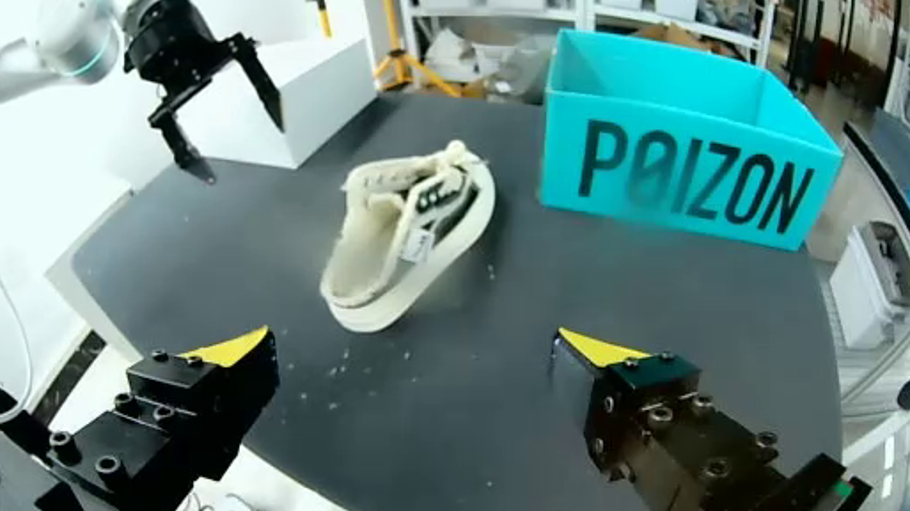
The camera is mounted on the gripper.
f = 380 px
Let me check the distance from the teal shoebox located at (666,135) to the shoe located at (417,215). No need to be exact. Don't use digits. eleven inches
Give me the depth of the teal shoebox. No need to be exact. Don't use digits. thirteen inches
Across, is the shoe bigger than 12 inches? no
distance camera the shoe
No need to be exact. Don't use digits. fourteen inches
